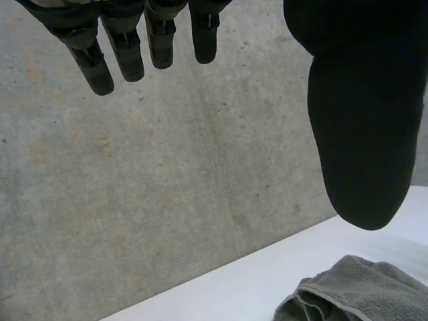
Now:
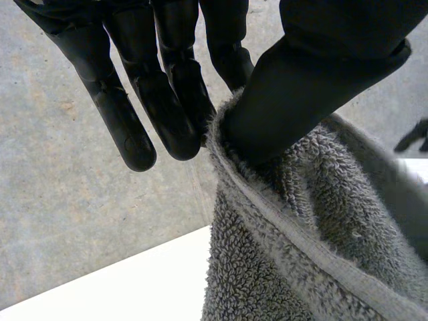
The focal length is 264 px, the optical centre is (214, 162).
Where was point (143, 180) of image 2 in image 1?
[176, 214]
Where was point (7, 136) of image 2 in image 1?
[46, 175]
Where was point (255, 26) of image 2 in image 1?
[287, 55]
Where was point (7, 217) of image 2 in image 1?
[46, 254]
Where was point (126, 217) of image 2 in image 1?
[160, 251]
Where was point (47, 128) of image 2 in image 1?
[84, 166]
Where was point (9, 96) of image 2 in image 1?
[49, 135]
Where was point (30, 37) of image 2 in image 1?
[69, 76]
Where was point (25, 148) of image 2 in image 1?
[63, 186]
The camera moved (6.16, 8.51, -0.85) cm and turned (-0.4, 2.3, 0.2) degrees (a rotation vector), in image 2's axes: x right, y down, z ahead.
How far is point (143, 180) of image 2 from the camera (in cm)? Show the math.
Same point in image 1: (176, 214)
Lens distortion: small
Corrected for the turn = (176, 214) rotated by (0.4, -2.3, -0.2) degrees = (165, 213)
Parallax in y = 213 - 180 = 33 px
Pixels from centre = 213 - 162 = 51 px
Depth = (focal length * move down - pixels from centre * move ahead) / parallax = (264 * 8.51 - 51 * (-0.85)) / 33 = (2246.64 - (-43.35)) / 33 = 2289.99 / 33 = 69.4 cm
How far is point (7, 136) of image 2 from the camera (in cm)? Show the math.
Same point in image 1: (46, 175)
Lens distortion: small
Corrected for the turn = (46, 175) rotated by (0.4, -2.3, -0.2) degrees = (31, 174)
Parallax in y = 174 - 136 = 38 px
Pixels from centre = 174 - 162 = 12 px
Depth = (focal length * move down - pixels from centre * move ahead) / parallax = (264 * 8.51 - 12 * (-0.85)) / 38 = (2246.64 - (-10.2)) / 38 = 2256.84 / 38 = 59.4 cm
